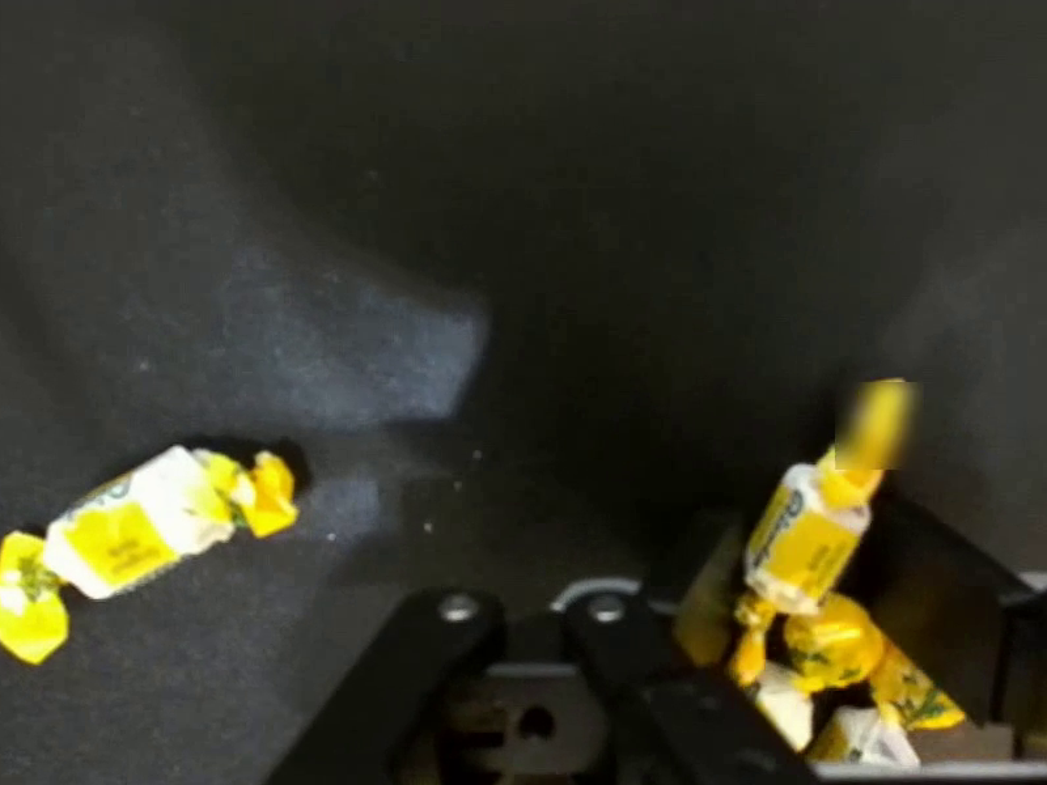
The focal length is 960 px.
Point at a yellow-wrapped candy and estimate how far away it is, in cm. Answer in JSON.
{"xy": [173, 508], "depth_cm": 14.2}
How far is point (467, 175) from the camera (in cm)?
14.7
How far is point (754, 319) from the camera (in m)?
0.157
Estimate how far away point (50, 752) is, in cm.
16.7
